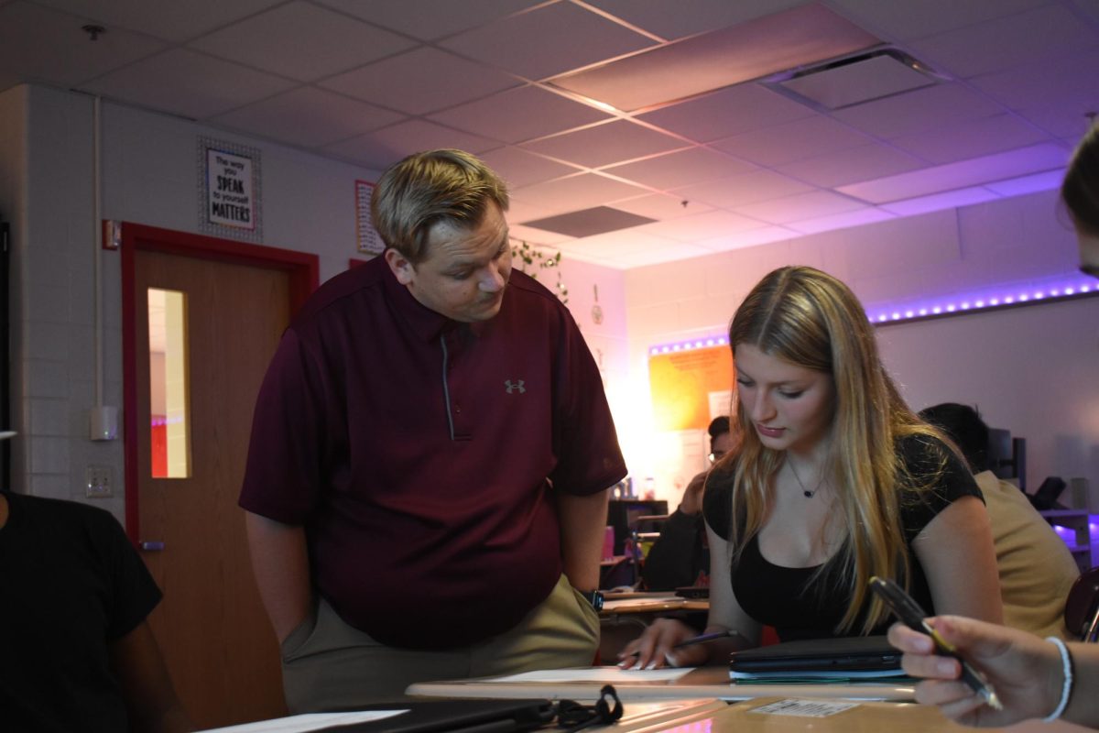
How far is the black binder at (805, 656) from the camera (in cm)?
151.1
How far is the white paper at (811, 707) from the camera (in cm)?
133.3
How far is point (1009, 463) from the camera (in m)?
7.066
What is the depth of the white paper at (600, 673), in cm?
176.1
